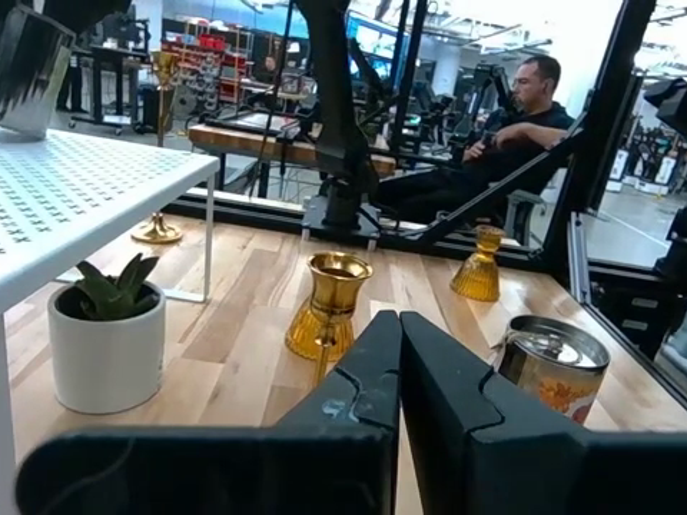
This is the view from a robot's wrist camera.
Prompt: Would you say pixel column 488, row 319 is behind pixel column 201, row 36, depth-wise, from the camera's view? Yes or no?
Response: no

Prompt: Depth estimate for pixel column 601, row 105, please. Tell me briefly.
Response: Relative to the camera, pixel column 601, row 105 sits at a depth of 68.1 cm.

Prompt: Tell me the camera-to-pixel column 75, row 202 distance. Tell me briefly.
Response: The depth of pixel column 75, row 202 is 27.9 cm.

